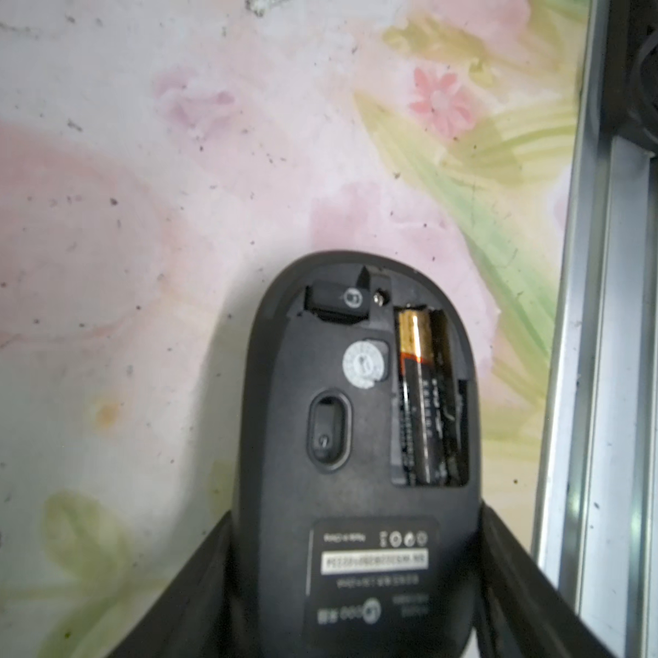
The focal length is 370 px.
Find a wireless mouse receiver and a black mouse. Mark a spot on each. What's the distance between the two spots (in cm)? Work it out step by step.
Wireless mouse receiver: at (336, 300), depth ≈ 8.9 cm
Black mouse: at (350, 434), depth ≈ 8.0 cm
Offset across the image ≈ 2.8 cm
Depth offset = 8.9 - 8.0 = 0.9 cm
Total distance = √(offset across the image² + depth offset²) = √(2.8² + 0.9²) = 2.9 cm
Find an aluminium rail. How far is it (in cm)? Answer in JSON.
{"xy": [635, 341], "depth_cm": 15.0}
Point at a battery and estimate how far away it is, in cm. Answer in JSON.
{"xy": [419, 393], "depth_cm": 8.9}
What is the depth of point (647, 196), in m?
0.166
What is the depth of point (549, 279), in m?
0.144
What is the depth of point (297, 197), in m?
0.119
